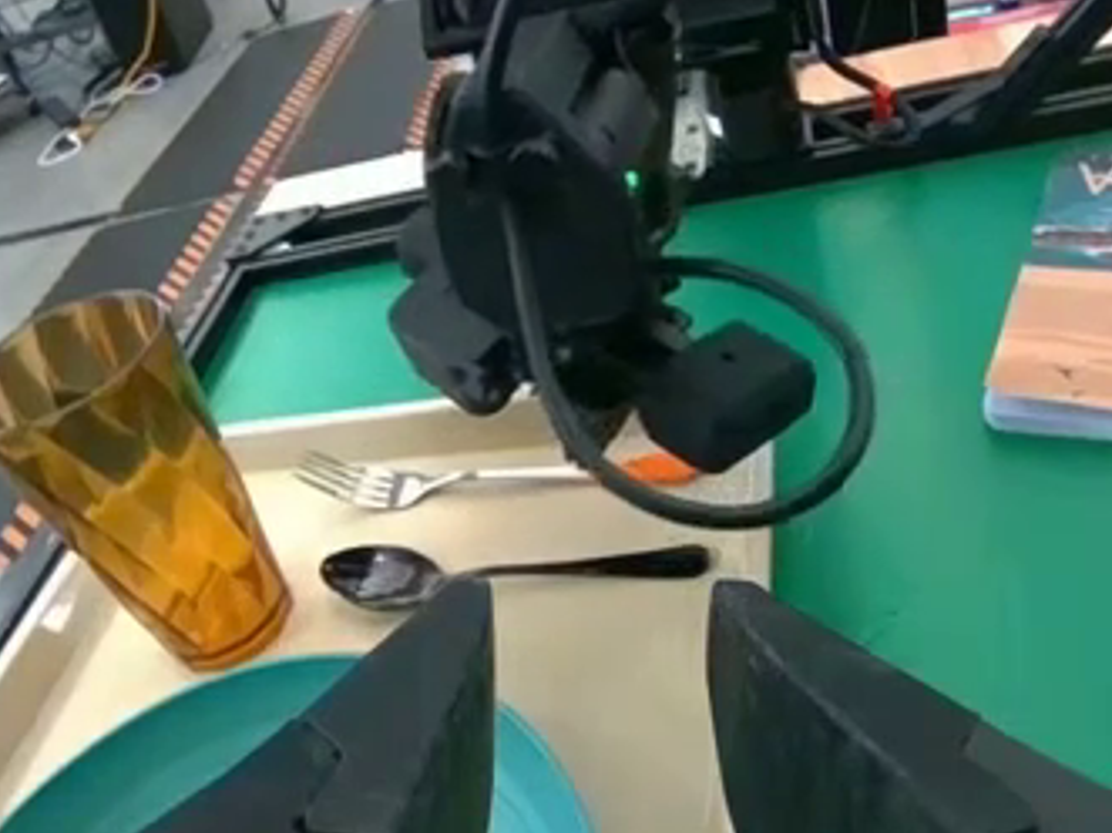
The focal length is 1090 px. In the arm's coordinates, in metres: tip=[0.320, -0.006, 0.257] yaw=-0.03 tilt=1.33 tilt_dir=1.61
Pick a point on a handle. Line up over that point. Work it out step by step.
Handle: at (670, 562)
Where the gripper would land: below the picture
Offset right in the picture: about -0.002 m
Offset up in the picture: about 0.276 m
Picture right, in the arm's axes = (cos(yaw), sin(yaw)) = (cos(-0.03), sin(-0.03)) = (1.000, -0.030)
Picture up, in the arm's axes = (-sin(yaw), cos(yaw)) = (0.030, 1.000)
Move = offset right * picture right + offset up * picture up = -0.002 * (1.000, -0.030) + 0.276 * (0.030, 1.000) = (0.006, 0.276) m
Target = tip + move = (0.320, -0.006) + (0.006, 0.276) = (0.326, 0.270) m
Length of the move = sqrt(0.006^2 + 0.276^2) = 0.276 m
Lined up already (within 0.02 m)? 0.276 >= 0.02, so no
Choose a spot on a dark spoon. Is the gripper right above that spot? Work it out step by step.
Dark spoon: at (384, 579)
Where the gripper would land: below the picture
Offset right in the picture: about -0.131 m
Offset up in the picture: about 0.297 m
Picture right, in the arm's axes = (cos(yaw), sin(yaw)) = (cos(-0.03), sin(-0.03)) = (1.000, -0.030)
Picture up, in the arm's axes = (-sin(yaw), cos(yaw)) = (0.030, 1.000)
Move = offset right * picture right + offset up * picture up = -0.131 * (1.000, -0.030) + 0.297 * (0.030, 1.000) = (-0.122, 0.301) m
Target = tip + move = (0.320, -0.006) + (-0.122, 0.301) = (0.198, 0.295) m
Length of the move = sqrt((-0.122)^2 + 0.301^2) = 0.325 m
Lined up (within 0.02 m)? 0.325 >= 0.02, so no
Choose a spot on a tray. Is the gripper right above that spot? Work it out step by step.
Tray: at (596, 639)
Where the gripper would land: below the picture
Offset right in the picture: about -0.037 m
Offset up in the picture: about 0.246 m
Picture right, in the arm's axes = (cos(yaw), sin(yaw)) = (cos(-0.03), sin(-0.03)) = (1.000, -0.030)
Picture up, in the arm's axes = (-sin(yaw), cos(yaw)) = (0.030, 1.000)
Move = offset right * picture right + offset up * picture up = -0.037 * (1.000, -0.030) + 0.246 * (0.030, 1.000) = (-0.030, 0.247) m
Target = tip + move = (0.320, -0.006) + (-0.030, 0.247) = (0.290, 0.241) m
Length of the move = sqrt((-0.030)^2 + 0.247^2) = 0.249 m
Lined up (within 0.02 m)? 0.249 >= 0.02, so no
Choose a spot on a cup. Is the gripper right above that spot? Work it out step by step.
Cup: at (65, 424)
Where the gripper would land: below the picture
Offset right in the picture: about -0.213 m
Offset up in the picture: about 0.267 m
Picture right, in the arm's axes = (cos(yaw), sin(yaw)) = (cos(-0.03), sin(-0.03)) = (1.000, -0.030)
Picture up, in the arm's axes = (-sin(yaw), cos(yaw)) = (0.030, 1.000)
Move = offset right * picture right + offset up * picture up = -0.213 * (1.000, -0.030) + 0.267 * (0.030, 1.000) = (-0.205, 0.273) m
Target = tip + move = (0.320, -0.006) + (-0.205, 0.273) = (0.115, 0.267) m
Length of the move = sqrt((-0.205)^2 + 0.273^2) = 0.341 m
Lined up (within 0.02 m)? 0.341 >= 0.02, so no
